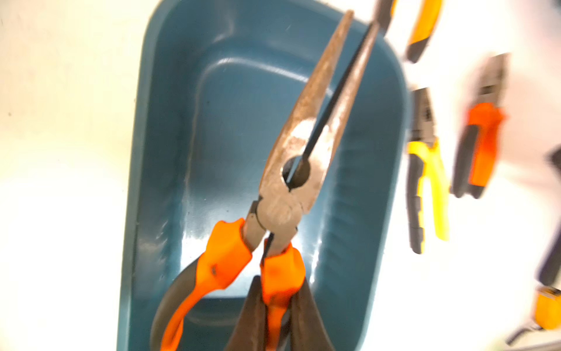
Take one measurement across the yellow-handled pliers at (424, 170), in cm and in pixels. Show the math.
Actual size ≈ 4.1 cm
Opposite edges: (408, 170), (444, 171)
Size in the image = √((444 − 408)² + (171 − 170)²) = 36 px
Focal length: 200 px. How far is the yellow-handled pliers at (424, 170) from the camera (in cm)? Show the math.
Depth = focal length × actual size ÷ size in the image = 200 × 4.1 ÷ 36 = 22.8 cm
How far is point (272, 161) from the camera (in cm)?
7.0
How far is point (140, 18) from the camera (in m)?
0.141
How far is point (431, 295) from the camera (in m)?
0.264
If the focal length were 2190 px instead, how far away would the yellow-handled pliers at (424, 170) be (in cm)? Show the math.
Depth = focal length × actual size ÷ size in the image = 2190 × 4.1 ÷ 36 = 249.4 cm
